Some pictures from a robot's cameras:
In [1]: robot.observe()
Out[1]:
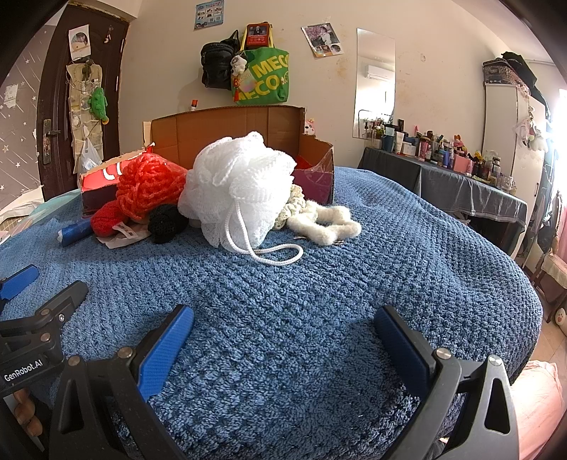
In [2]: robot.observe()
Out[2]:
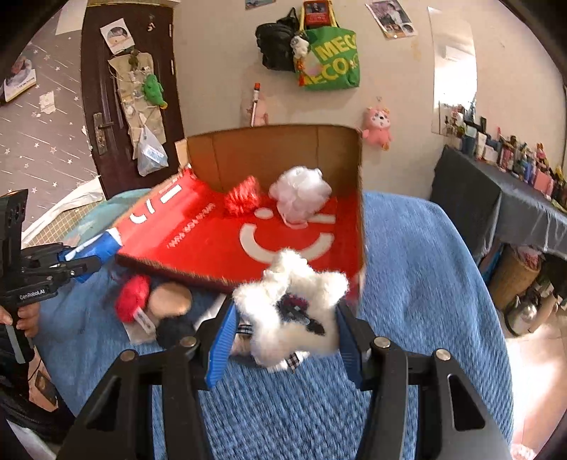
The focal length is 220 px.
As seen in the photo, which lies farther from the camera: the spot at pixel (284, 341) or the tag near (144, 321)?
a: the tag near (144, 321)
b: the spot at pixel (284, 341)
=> a
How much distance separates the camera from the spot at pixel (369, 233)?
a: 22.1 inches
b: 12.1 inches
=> b
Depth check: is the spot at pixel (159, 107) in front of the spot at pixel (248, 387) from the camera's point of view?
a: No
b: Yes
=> a
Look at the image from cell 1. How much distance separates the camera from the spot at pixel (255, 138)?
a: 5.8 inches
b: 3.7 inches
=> a
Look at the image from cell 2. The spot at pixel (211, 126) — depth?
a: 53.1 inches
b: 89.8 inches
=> a
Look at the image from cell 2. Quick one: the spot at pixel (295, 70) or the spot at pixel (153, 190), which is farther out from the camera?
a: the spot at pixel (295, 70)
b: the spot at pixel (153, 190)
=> a
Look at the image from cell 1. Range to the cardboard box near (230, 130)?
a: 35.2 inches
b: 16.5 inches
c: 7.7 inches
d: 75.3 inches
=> b
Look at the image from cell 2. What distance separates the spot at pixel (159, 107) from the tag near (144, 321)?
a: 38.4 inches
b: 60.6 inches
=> b
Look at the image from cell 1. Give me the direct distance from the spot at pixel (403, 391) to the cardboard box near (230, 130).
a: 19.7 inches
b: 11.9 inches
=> a
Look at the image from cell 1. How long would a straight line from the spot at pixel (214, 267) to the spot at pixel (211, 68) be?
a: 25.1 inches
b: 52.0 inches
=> b
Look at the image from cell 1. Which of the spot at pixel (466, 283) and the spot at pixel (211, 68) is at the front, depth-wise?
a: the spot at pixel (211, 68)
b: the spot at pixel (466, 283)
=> b
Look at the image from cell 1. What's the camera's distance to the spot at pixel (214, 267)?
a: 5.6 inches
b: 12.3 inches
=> a
